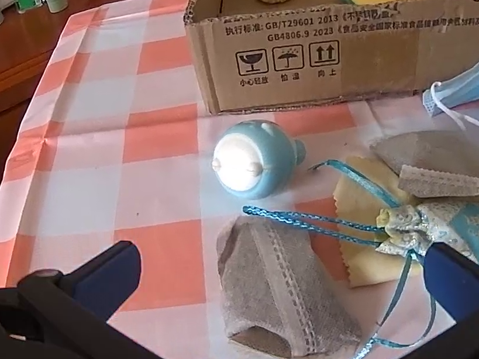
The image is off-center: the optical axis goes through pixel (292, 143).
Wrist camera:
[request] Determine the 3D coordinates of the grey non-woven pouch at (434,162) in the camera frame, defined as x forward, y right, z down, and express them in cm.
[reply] (22.2, 8.0, 1.1)
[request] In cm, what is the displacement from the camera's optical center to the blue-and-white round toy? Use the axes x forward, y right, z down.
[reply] (23.2, -1.4, 0.8)
